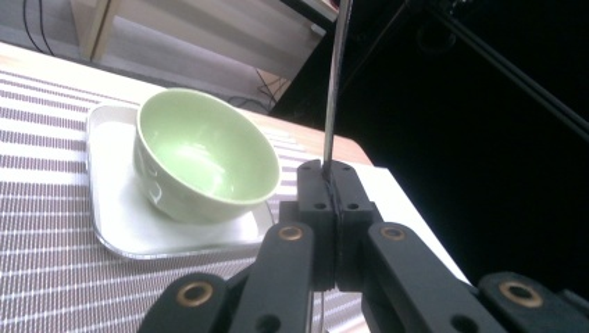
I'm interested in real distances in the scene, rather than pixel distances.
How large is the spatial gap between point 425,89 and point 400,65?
16.3 centimetres

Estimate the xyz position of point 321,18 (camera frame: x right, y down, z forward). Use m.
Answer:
(0.105, -0.590, 1.197)

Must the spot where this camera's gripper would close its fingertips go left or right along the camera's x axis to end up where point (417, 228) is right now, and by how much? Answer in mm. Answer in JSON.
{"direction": "right", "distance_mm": 210}

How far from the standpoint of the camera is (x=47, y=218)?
0.627 ft

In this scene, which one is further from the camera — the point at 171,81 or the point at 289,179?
the point at 171,81

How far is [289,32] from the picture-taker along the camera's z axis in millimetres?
1615

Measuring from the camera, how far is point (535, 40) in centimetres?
109.7

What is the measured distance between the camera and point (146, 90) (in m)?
0.36

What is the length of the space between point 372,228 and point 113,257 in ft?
0.64

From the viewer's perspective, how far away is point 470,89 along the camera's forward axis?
1.21m

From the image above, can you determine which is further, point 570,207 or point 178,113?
point 570,207

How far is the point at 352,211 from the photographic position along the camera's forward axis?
7.8 cm

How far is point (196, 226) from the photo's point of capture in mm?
254

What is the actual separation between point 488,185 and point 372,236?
1.31 m

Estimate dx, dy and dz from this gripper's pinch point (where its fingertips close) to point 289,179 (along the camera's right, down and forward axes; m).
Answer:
(-0.017, 0.010, 0.279)

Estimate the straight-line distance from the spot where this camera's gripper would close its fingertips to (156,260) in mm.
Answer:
162

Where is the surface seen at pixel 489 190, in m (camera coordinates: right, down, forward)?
(0.748, 0.094, 1.151)

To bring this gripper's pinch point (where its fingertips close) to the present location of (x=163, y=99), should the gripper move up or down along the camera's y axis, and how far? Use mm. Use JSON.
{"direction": "up", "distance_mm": 61}

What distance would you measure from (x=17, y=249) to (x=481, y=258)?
1.37m

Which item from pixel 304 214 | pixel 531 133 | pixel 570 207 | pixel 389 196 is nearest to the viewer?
pixel 304 214

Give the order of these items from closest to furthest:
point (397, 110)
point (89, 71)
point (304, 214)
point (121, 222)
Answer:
point (304, 214)
point (121, 222)
point (89, 71)
point (397, 110)

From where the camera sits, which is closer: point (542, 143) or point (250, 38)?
point (542, 143)

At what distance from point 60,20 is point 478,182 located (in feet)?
6.19

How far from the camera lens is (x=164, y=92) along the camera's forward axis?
235 millimetres

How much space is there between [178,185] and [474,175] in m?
1.27

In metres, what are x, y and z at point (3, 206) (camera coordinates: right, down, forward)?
(-0.176, 0.024, 0.181)

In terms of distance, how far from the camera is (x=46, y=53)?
1158 mm
